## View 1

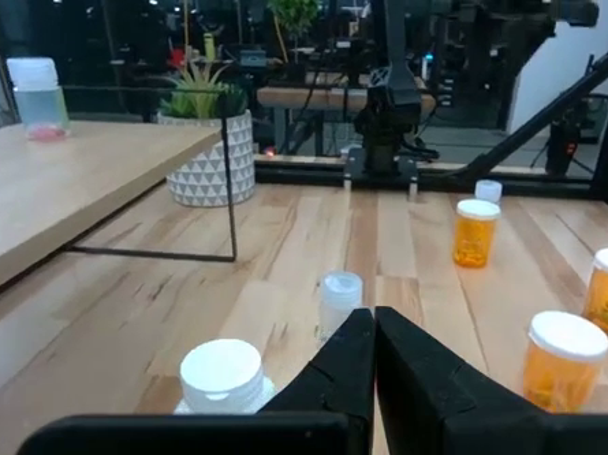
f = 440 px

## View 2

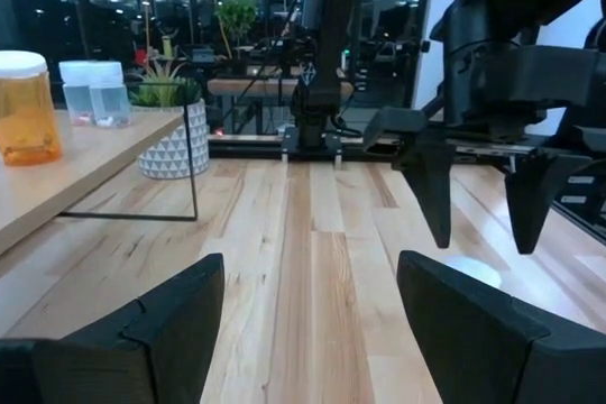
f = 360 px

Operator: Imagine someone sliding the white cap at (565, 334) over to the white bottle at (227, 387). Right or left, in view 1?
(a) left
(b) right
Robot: (a)
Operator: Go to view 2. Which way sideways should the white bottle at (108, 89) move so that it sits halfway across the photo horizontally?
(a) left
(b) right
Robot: (b)
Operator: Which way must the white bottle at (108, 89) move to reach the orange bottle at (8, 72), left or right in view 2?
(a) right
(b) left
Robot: (b)
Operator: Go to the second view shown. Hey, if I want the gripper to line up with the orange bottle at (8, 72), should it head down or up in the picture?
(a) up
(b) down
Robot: (a)
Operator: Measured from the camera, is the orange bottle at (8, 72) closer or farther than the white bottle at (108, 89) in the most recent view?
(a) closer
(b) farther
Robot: (a)
